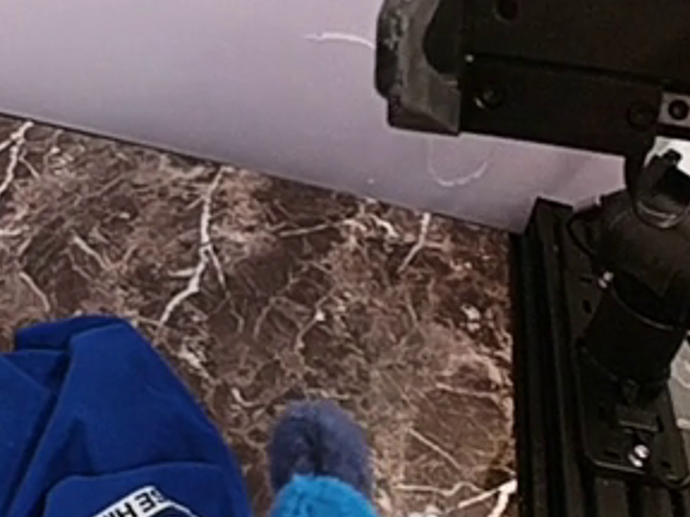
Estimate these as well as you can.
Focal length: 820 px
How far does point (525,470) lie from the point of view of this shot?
Depth: 45.9cm.
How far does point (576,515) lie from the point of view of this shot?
Depth: 43.3cm.
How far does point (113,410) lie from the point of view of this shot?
Depth: 36.6cm.
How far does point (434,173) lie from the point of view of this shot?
Depth: 70.3cm.
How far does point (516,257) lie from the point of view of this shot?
Depth: 63.9cm.
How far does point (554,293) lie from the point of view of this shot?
Depth: 59.9cm.
